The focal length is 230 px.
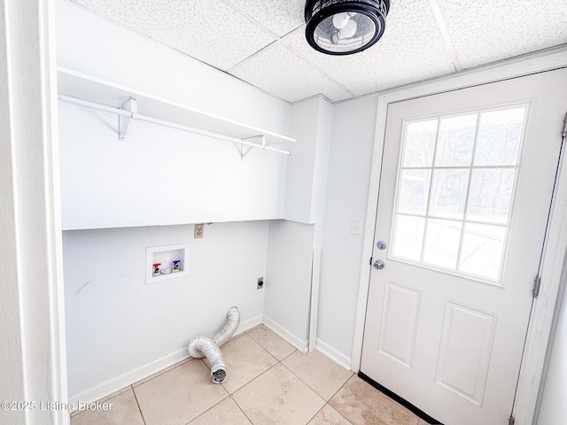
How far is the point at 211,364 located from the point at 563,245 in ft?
7.18

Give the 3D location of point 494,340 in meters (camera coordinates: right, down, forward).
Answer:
(1.17, 0.71, 1.25)

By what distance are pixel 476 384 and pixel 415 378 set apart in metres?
0.34

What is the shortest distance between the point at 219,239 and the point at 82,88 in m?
1.29

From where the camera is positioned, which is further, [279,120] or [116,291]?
[279,120]

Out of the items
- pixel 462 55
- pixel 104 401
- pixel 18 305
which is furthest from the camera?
pixel 104 401

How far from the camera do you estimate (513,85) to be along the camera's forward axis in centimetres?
120

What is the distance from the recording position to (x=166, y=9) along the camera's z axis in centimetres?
103

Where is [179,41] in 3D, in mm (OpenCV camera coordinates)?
(-574, -945, 1246)

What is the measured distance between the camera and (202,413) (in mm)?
1409

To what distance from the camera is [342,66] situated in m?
1.37

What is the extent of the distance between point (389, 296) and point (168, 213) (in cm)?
163

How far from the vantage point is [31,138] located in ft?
1.08

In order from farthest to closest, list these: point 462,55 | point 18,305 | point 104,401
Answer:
point 104,401, point 462,55, point 18,305

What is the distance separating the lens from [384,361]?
1.67 metres

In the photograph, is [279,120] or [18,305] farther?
[279,120]

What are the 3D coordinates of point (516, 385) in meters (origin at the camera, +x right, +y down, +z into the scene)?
(1.24, 0.92, 1.20)

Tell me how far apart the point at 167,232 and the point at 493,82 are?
2.21 meters

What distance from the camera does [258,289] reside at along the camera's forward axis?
2350 millimetres

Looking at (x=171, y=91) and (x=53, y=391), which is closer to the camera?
(x=53, y=391)

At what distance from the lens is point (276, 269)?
89.6 inches

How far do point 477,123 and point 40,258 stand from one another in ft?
6.09

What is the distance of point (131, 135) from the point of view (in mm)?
1275
